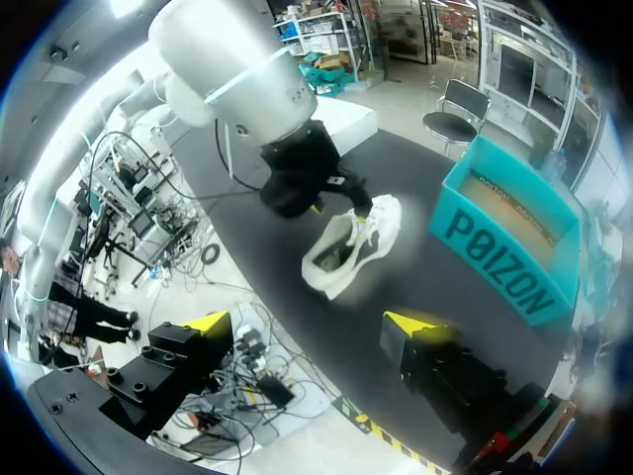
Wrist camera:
The estimated distance from the surface at (374, 357) to the surface at (472, 156) is 58.2 cm.
A string stretched from the surface at (216, 290) to the surface at (393, 220) would measure 139.6 cm.
The estimated depth of the surface at (374, 357) from the camera is 35.1 cm.
